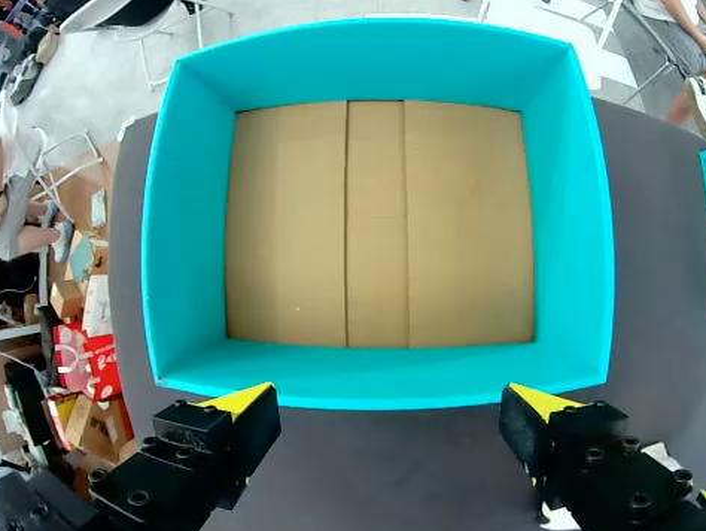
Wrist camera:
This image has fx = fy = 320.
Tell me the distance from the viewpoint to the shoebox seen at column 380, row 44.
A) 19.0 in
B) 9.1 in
B) 9.1 in

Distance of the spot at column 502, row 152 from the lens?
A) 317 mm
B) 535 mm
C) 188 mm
A) 317 mm

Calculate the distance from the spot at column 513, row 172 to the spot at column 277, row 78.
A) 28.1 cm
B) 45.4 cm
A) 28.1 cm

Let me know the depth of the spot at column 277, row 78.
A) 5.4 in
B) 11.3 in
B) 11.3 in

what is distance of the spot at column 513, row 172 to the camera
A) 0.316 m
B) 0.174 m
A) 0.316 m

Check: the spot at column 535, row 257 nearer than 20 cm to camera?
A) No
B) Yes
A) No

